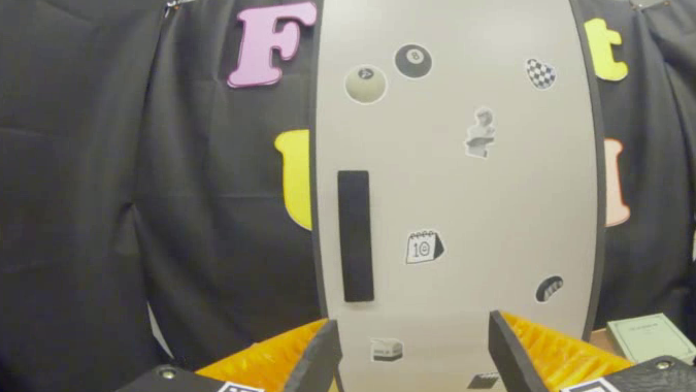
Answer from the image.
### Say the depth of the cabinet door at <457, 191>. No need to be exact.
357 mm

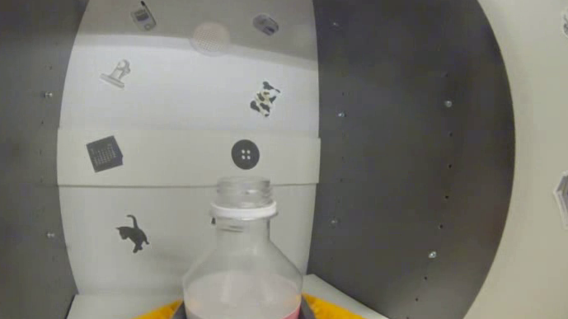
### Say the depth of the white shelf at <103, 311>. No need to be exact.
210 mm

